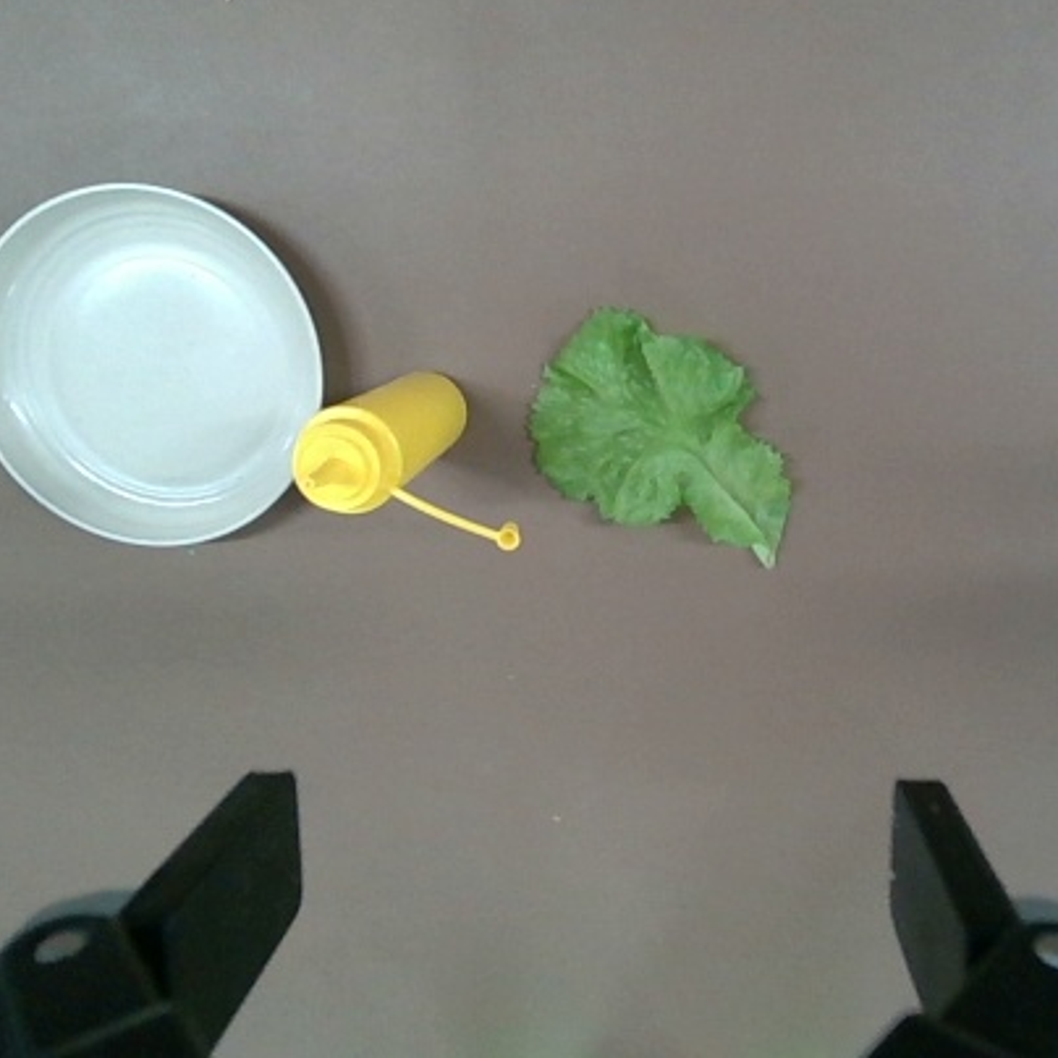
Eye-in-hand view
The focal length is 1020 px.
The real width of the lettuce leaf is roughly 5.5 inches.
